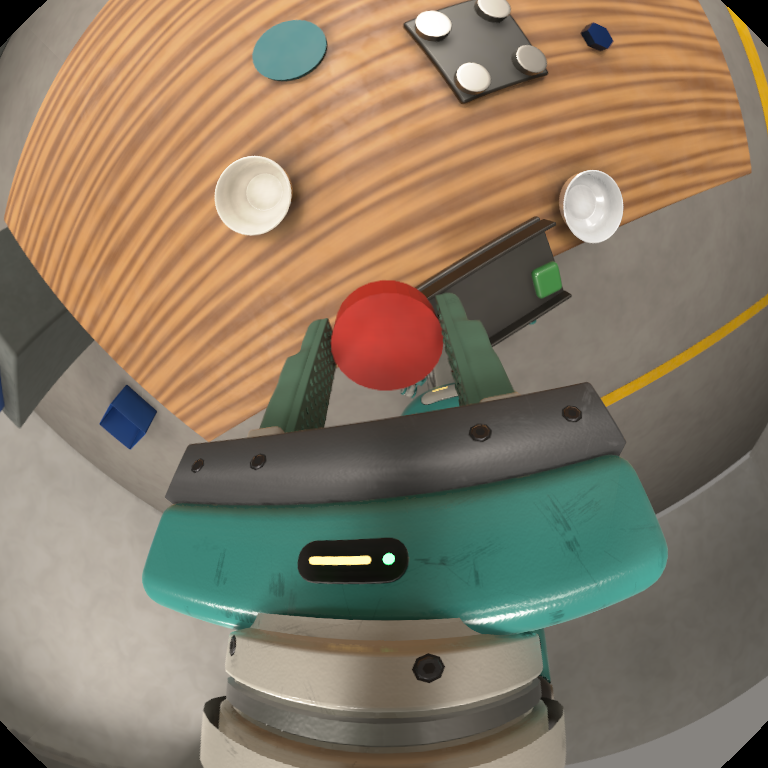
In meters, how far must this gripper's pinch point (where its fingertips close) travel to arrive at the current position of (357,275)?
0.380

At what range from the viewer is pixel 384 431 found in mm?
66

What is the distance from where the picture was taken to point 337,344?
13.9cm

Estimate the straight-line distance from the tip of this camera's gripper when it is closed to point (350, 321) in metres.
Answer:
0.023

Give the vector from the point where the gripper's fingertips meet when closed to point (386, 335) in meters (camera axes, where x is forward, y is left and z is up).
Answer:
(-0.013, -0.001, -0.008)

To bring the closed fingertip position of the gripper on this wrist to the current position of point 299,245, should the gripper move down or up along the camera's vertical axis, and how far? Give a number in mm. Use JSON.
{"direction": "up", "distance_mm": 197}

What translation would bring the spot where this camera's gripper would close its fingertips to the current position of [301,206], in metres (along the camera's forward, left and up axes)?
(0.264, 0.129, 0.247)

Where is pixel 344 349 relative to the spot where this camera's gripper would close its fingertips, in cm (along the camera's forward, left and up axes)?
(-0.9, 1.9, -1.4)

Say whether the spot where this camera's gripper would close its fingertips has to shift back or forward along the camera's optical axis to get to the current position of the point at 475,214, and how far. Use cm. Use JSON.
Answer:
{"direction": "forward", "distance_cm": 27.0}

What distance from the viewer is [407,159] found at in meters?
0.367

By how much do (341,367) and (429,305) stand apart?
0.051 m

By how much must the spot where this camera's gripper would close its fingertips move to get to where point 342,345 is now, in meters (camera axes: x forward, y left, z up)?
(-0.010, 0.019, -0.012)

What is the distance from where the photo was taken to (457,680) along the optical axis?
25 mm

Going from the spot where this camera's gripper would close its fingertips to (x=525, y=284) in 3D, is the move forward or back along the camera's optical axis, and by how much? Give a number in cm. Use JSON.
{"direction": "forward", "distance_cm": 26.6}

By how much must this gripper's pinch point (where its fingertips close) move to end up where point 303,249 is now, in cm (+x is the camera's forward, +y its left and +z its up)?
(31.2, 13.3, 19.1)

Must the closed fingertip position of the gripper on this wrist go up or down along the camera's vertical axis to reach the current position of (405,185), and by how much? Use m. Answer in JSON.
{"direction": "up", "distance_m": 0.267}

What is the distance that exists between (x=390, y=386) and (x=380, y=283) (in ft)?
0.168

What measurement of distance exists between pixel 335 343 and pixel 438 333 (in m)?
0.047

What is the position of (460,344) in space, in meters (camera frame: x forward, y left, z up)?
(0.105, -0.027, 0.014)

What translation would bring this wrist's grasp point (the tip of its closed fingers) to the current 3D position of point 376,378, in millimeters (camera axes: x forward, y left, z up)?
(2, 4, -27)
